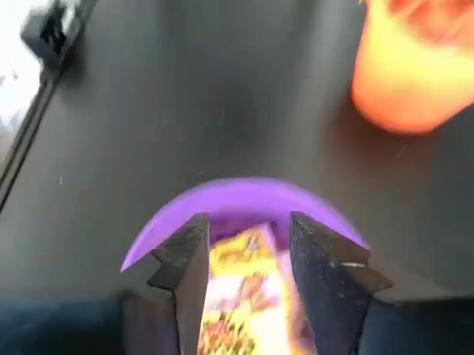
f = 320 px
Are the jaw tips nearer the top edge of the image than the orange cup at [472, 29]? Nope.
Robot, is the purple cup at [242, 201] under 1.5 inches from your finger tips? Nope.
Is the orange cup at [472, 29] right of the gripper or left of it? The answer is right.
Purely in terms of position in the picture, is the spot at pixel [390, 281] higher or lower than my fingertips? The spot at pixel [390, 281] is lower in the picture.
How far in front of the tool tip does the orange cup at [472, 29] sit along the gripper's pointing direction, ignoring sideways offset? The orange cup at [472, 29] is 0.246 meters ahead.
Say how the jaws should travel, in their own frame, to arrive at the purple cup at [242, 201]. Move 0.004 meters to the right, 0.031 meters down and 0.088 meters forward.
